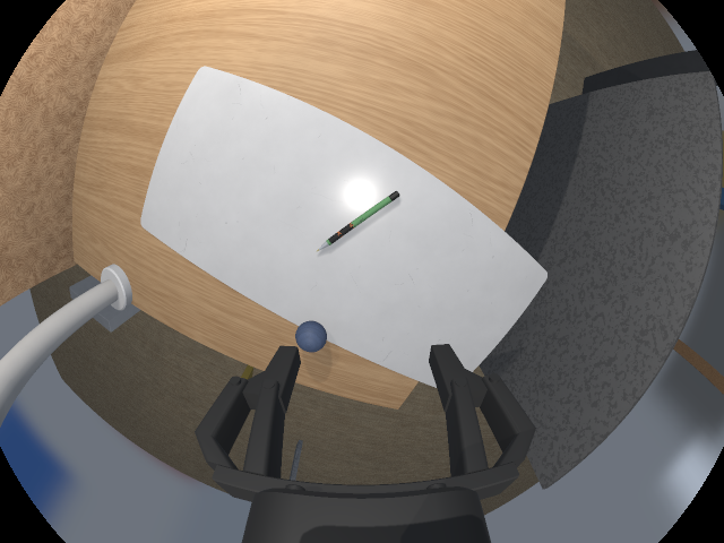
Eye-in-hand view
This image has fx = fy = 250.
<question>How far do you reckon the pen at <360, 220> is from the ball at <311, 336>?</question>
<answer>15.5 cm</answer>
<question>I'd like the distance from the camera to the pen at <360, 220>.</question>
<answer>28.5 cm</answer>
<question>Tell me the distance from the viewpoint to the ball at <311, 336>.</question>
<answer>30.3 cm</answer>
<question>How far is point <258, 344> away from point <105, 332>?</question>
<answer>241.3 cm</answer>
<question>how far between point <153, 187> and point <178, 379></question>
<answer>191.4 cm</answer>
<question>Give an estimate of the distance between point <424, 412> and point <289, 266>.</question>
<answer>164.6 cm</answer>
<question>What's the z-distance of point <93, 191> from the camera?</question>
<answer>26.1 cm</answer>
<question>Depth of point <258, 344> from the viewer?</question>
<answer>35.7 cm</answer>
